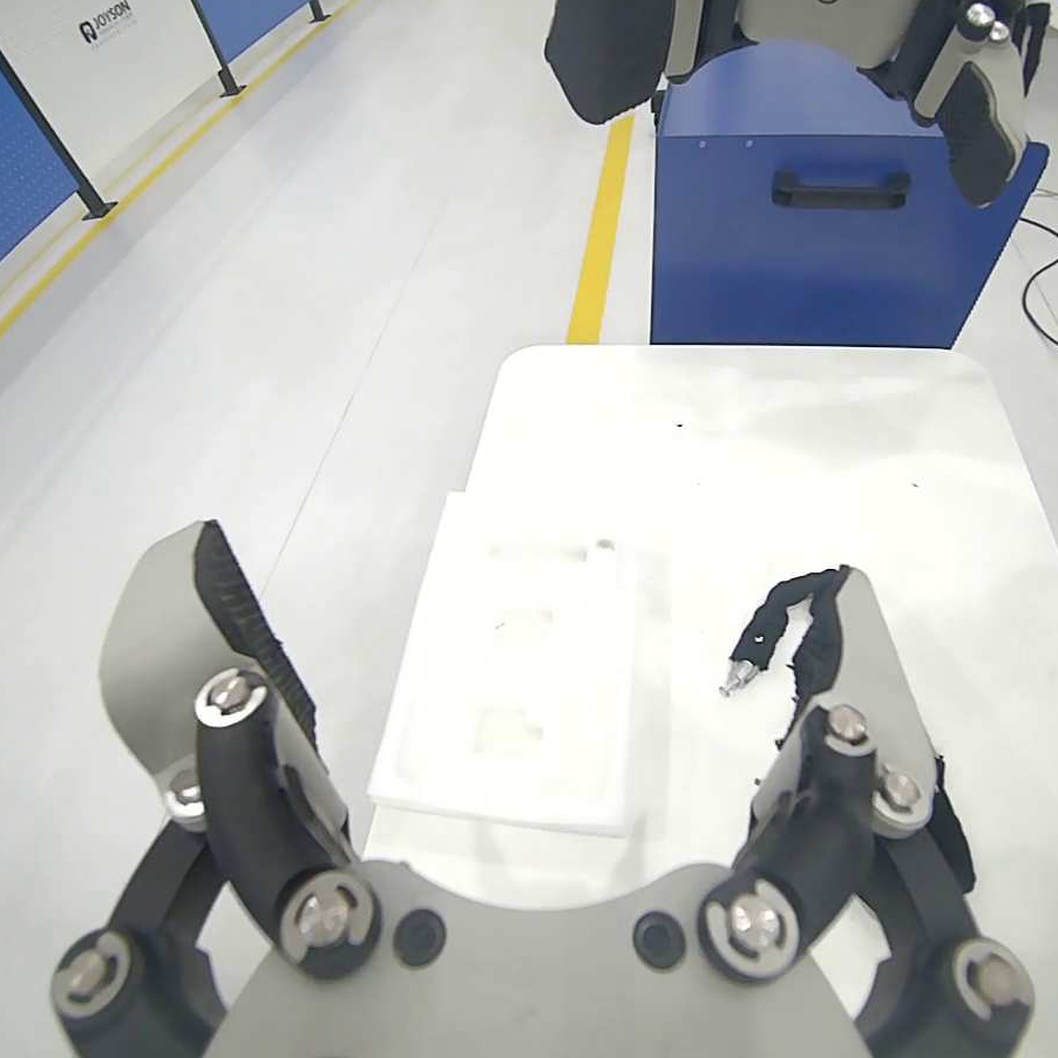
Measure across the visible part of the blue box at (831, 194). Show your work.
Physical size ≈ 40.0 cm
Edge pixels: (654, 190), (1026, 199)
Size in pixels = √((1026 - 654)² + (199 - 190)²) = 372 px
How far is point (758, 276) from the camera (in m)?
0.698
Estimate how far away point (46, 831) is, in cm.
108.1
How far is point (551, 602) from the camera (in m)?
0.518
